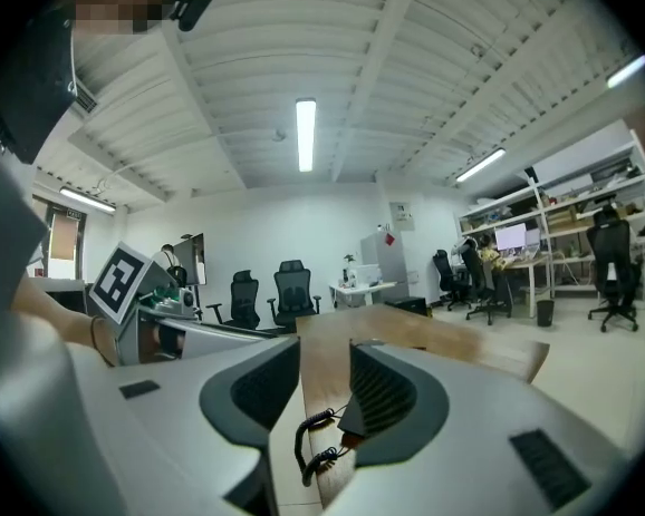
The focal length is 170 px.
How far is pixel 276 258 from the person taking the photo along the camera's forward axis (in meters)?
2.719

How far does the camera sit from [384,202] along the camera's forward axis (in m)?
2.924

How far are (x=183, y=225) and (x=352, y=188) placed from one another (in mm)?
3269

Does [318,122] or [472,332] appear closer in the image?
[472,332]

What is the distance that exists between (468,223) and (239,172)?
475.1cm

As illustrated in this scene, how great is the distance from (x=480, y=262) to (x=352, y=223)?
2063mm

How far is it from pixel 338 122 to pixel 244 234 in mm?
2228

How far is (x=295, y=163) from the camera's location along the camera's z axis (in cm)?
257.8

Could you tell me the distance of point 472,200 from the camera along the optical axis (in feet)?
10.882

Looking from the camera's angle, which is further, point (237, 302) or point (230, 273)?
point (230, 273)

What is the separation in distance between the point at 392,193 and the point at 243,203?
2755 mm

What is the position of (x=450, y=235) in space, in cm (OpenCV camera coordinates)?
(271.7, -47.1, 304.6)

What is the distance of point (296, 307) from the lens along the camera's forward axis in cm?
217.2

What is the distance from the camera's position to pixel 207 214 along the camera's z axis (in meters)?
2.677

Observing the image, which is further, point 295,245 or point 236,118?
point 295,245

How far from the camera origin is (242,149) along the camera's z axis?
204.3 cm

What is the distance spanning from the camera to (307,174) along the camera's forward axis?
115.11 inches

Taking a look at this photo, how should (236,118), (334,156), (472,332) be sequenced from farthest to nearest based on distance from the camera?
(334,156)
(236,118)
(472,332)

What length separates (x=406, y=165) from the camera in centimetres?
282.6

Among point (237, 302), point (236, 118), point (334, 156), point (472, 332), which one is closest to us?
point (472, 332)

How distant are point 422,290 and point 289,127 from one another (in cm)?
331.8

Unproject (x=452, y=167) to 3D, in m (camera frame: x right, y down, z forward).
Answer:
(2.815, -1.959, 2.823)

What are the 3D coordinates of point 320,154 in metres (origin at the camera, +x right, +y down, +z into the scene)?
(-0.030, -1.656, 2.426)
